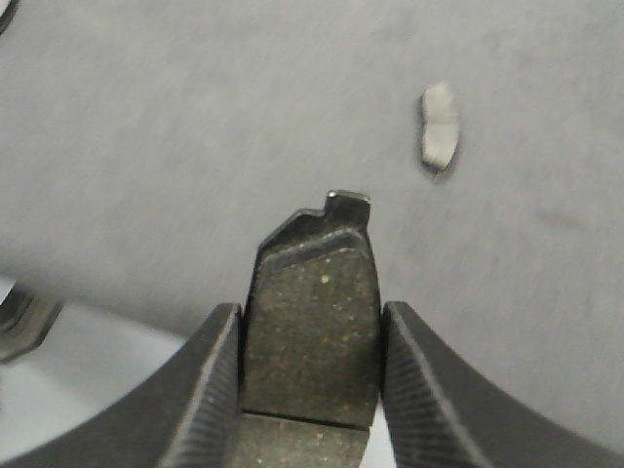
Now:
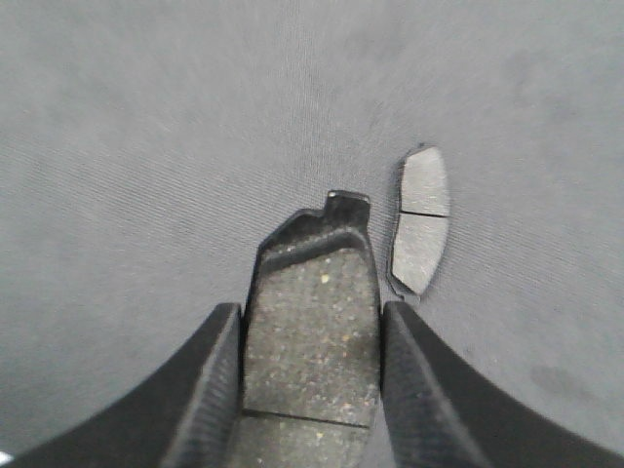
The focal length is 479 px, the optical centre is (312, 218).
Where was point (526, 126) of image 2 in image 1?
[503, 70]
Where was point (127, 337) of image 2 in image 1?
[240, 214]
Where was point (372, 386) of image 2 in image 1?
moved
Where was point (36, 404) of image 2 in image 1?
[176, 261]
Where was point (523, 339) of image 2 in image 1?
[526, 195]
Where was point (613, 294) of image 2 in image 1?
[586, 162]
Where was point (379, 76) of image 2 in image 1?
[399, 51]
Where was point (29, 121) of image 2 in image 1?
[168, 92]
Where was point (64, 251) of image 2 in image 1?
[194, 164]
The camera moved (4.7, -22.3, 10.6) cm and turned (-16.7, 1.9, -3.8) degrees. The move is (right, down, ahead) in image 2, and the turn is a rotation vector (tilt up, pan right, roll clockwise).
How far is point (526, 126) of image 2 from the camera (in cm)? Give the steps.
Same point in image 1: (503, 70)
Lens distortion: small
Corrected for the turn = (503, 70) rotated by (16.7, -1.9, 3.8) degrees = (526, -84)
Disparity in y = -84 - 126 = -210 px
Pixels from centre = -84 - 218 = -302 px
Depth = (focal length * move down - pixels from centre * move ahead) / disparity = (479 * (-22.3) - (-302) * 10.6) / (-210) = (-10681.7 - (-3201.2)) / (-210) = -7480.5 / (-210) = 35.6 cm
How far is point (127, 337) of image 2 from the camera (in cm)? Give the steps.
Same point in image 1: (240, 214)
Lens distortion: small
Corrected for the turn = (240, 214) rotated by (16.7, -1.9, 3.8) degrees = (225, 64)
Disparity in y = 64 - 337 = -273 px
Pixels from centre = 64 - 218 = -154 px
Depth = (focal length * move down - pixels from centre * move ahead) / disparity = (479 * (-22.3) - (-154) * 10.6) / (-273) = (-10681.7 - (-1632.4)) / (-273) = -9049.3 / (-273) = 33.1 cm
